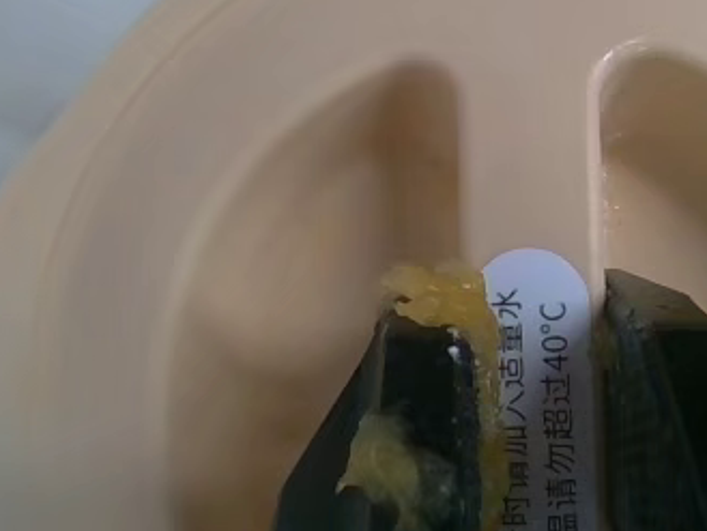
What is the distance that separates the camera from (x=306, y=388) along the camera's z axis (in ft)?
0.366

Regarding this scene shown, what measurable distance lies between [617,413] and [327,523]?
3.5 centimetres

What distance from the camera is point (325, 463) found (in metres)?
0.071

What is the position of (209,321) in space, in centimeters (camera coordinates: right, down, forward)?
(-1.7, 0.7, 10.6)

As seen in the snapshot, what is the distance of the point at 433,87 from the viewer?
105mm

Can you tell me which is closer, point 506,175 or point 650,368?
point 650,368

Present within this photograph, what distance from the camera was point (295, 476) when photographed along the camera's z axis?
71 mm

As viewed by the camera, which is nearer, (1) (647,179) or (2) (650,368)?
(2) (650,368)

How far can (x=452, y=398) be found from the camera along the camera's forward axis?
0.235 ft

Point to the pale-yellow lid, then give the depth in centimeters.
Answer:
(514, 360), 9.3 centimeters

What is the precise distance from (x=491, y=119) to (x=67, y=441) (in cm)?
6.0

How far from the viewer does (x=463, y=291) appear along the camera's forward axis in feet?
0.300

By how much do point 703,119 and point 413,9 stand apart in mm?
40

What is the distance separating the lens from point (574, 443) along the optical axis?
0.296 ft

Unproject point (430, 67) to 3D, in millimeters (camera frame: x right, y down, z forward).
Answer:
(10, -24, 104)

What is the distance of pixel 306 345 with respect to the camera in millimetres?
113

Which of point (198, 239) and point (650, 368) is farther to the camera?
point (198, 239)
